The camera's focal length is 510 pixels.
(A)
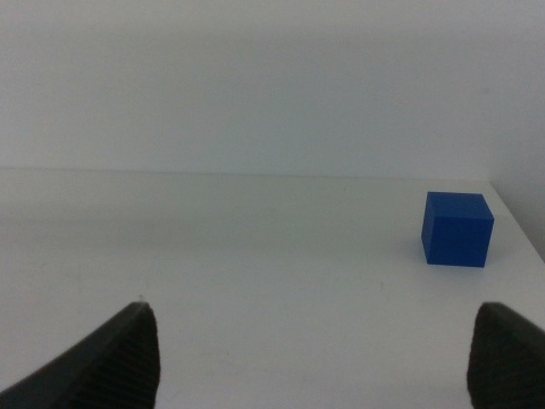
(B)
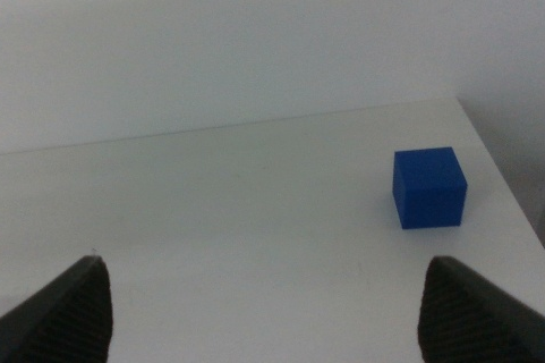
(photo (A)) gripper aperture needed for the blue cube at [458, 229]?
approximately 6.0 centimeters
